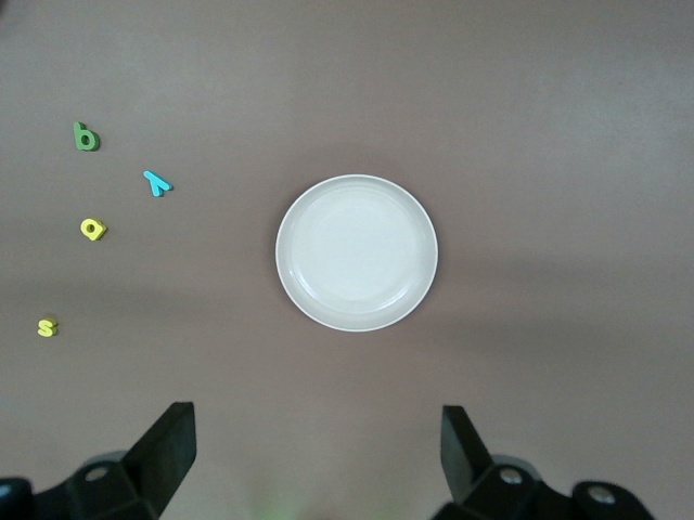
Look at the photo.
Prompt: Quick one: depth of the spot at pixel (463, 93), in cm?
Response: Roughly 48.6 cm from the viewpoint.

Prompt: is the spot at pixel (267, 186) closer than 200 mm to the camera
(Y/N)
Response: N

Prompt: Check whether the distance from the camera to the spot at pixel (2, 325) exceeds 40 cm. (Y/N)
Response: Y

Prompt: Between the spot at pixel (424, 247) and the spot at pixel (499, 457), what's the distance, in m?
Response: About 0.340 m.

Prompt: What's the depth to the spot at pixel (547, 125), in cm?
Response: 49.2 cm or so.

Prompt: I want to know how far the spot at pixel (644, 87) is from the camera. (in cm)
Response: It's 47.8 cm away.

